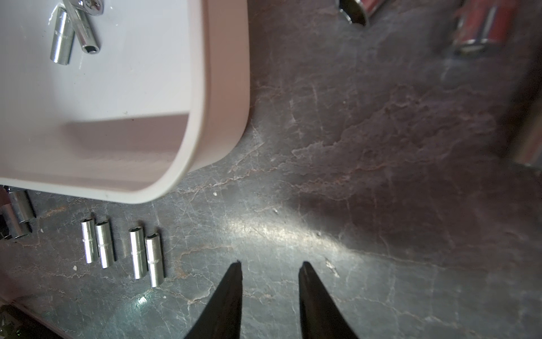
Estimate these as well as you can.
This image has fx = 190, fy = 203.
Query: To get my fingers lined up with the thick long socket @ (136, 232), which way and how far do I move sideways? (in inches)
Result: 5.0 in to the left.
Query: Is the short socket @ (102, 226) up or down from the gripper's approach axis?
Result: Down.
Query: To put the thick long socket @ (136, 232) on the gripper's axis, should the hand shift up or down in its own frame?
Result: Down.
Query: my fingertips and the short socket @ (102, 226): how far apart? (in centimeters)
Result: Approx. 20.6 cm.
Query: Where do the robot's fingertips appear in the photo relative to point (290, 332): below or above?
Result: Above.
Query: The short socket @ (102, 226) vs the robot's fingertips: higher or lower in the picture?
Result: Higher.
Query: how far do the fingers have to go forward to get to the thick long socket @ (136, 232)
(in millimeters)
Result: Approx. 74 mm.
